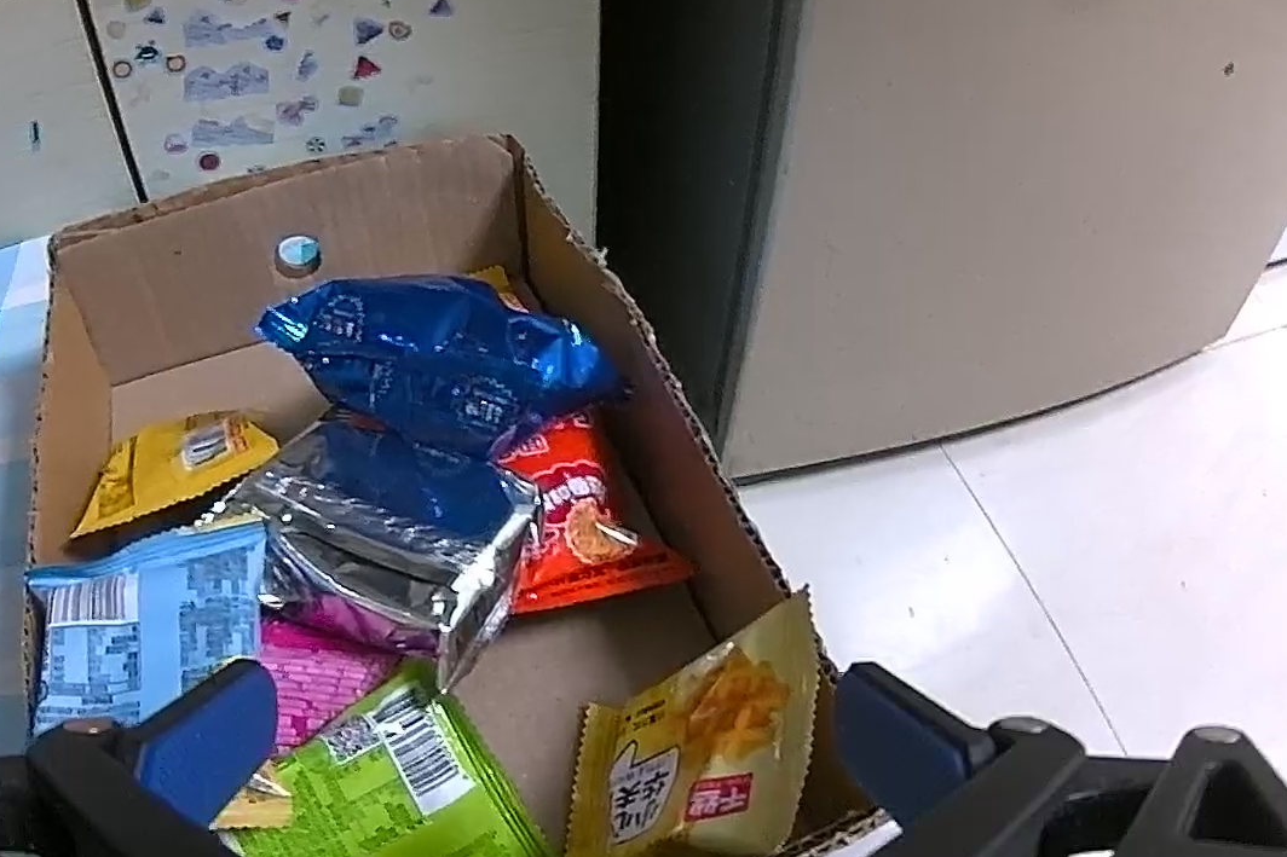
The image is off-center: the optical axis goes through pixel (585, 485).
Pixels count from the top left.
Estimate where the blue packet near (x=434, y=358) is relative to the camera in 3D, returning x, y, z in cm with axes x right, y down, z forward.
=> (-3.2, -2.7, 23.6)
